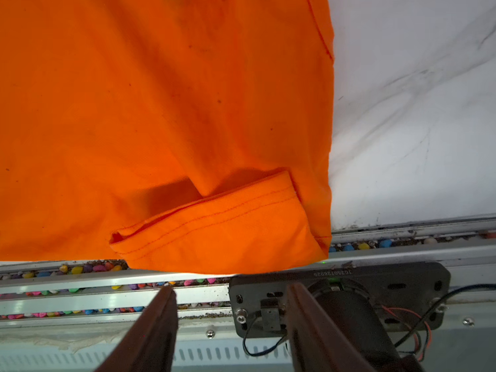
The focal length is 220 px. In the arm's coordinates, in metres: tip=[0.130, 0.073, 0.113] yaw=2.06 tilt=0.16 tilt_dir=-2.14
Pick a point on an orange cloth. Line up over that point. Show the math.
Orange cloth: pixel (124, 107)
Spot straight below the gripper: (239, 214)
Gap right in the image ~ -0.093 m
Gap up in the image ~ 0.066 m
Image right, in the arm's axes = (cos(yaw), sin(yaw)) = (cos(2.06), sin(2.06)) = (-0.470, 0.883)
Image up, in the arm's axes = (-sin(yaw), cos(yaw)) = (-0.883, -0.470)
Move = gap right * image right + gap up * image up = -0.093 * (-0.470, 0.883) + 0.066 * (-0.883, -0.470) = (-0.015, -0.113) m
Goal = tip + move = (0.130, 0.073) + (-0.015, -0.113) = (0.115, -0.040) m
Distance to move = sqrt((-0.015)**2 + (-0.113)**2) = 0.114 m
Already lined up (within 0.02 m)? 0.114 >= 0.02, so no
